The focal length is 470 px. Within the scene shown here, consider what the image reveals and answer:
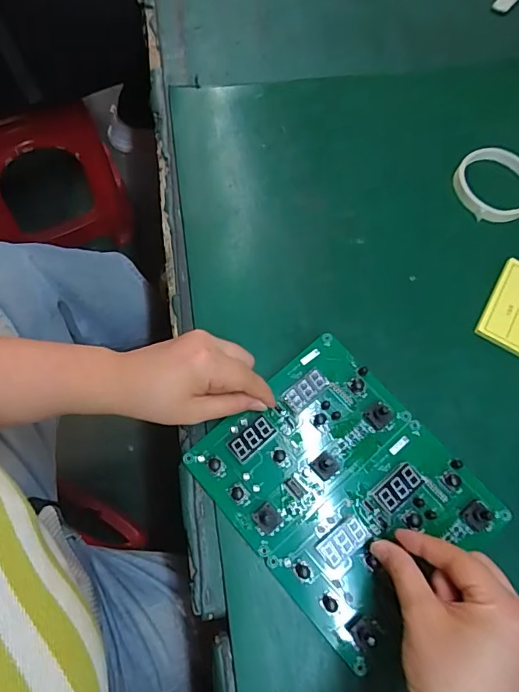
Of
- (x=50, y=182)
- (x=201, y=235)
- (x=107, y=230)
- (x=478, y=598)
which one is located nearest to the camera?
(x=478, y=598)

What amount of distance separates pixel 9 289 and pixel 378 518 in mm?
484

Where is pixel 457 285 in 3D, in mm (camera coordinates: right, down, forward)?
(197, -61, 488)

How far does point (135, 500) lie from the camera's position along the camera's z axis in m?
1.001

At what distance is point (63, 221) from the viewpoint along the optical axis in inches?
44.20

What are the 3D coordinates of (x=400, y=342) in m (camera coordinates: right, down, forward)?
(0.133, -0.003, 0.460)

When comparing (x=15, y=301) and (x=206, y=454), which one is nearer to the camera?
(x=206, y=454)

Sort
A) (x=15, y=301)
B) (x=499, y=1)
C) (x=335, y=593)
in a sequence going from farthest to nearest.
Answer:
(x=499, y=1)
(x=15, y=301)
(x=335, y=593)

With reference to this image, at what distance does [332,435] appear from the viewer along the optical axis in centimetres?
39.1

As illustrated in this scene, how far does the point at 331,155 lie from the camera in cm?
53.0

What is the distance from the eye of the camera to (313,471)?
0.382 meters

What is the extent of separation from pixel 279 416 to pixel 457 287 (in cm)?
23.6

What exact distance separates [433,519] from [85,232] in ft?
3.468

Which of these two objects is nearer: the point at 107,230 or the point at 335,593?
the point at 335,593

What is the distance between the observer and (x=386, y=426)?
39.7 cm

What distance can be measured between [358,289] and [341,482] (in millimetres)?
193

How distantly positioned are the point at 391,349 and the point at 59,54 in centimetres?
71.9

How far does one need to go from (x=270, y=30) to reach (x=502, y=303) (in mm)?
455

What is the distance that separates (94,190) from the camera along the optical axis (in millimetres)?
1078

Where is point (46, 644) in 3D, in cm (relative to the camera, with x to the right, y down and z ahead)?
(-10.1, 14.2, 21.5)

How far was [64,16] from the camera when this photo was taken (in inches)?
28.93

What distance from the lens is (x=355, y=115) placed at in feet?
1.819
